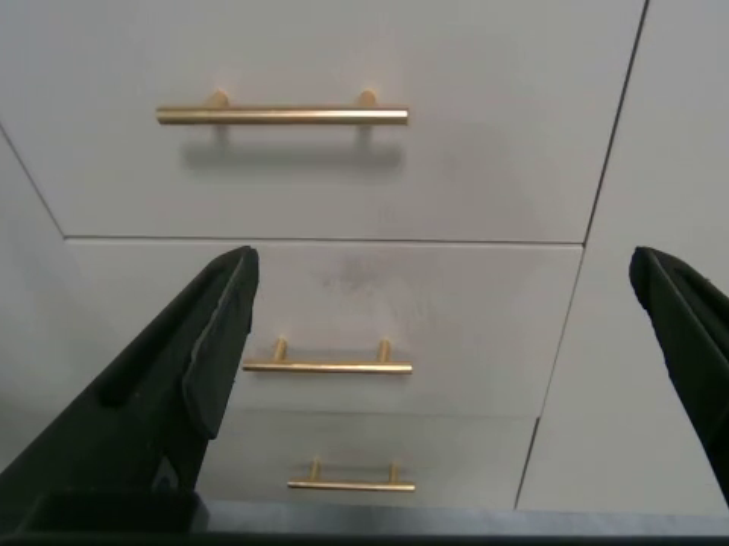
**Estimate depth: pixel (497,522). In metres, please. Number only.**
0.723

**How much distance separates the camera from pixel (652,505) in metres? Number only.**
0.721

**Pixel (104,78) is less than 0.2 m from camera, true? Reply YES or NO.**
NO

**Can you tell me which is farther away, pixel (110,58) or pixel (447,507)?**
pixel (447,507)

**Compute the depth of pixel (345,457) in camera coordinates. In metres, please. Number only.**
0.636

